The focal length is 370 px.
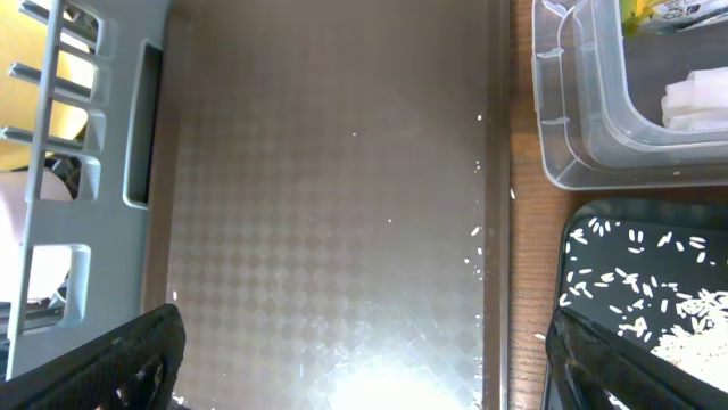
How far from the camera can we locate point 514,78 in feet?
0.806

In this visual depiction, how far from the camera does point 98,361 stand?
0.065 meters

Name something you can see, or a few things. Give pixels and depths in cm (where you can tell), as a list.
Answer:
- wrapper (671, 9)
- black tray (592, 228): 22.2 cm
- clear tub (569, 148)
- tissue (695, 97): 19.1 cm

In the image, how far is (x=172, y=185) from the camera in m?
0.336

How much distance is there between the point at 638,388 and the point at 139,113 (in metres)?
0.376

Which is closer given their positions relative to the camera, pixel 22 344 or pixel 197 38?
pixel 22 344

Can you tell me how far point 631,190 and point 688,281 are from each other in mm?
57

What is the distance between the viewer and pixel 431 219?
0.256 meters

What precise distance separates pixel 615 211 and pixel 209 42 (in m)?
0.349

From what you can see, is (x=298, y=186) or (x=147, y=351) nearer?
(x=147, y=351)

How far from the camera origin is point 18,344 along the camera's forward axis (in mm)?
251

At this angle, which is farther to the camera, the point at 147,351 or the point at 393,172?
the point at 393,172

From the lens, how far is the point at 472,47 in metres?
0.256

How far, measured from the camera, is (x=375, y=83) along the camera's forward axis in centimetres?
27.8

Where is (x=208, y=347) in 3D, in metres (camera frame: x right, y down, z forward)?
(-0.128, 0.122, 0.310)

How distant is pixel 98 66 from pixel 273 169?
164mm

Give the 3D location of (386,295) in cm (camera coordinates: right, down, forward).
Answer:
(1.8, 6.5, 26.2)

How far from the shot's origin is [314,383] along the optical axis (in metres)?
0.275
